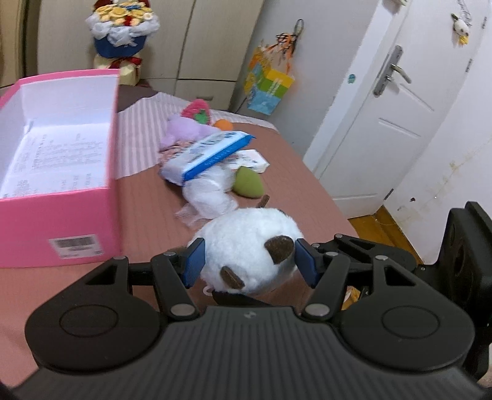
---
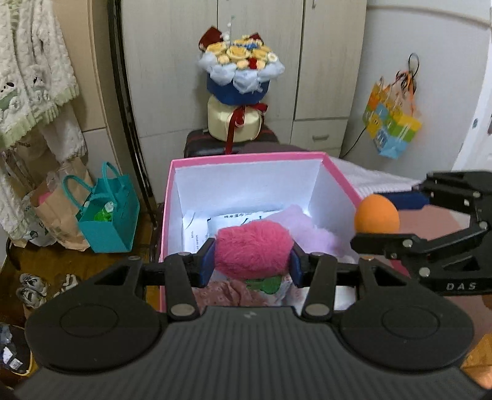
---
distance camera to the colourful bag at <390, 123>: 71.0 centimetres
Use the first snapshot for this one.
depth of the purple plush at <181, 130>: 35.9 centimetres
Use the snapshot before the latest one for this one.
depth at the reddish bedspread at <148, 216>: 26.6 centimetres
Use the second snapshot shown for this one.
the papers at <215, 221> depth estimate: 31.7 centimetres
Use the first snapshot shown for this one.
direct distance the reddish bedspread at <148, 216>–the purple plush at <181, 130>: 16.1 centimetres
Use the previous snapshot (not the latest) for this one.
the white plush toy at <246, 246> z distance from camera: 14.5 centimetres
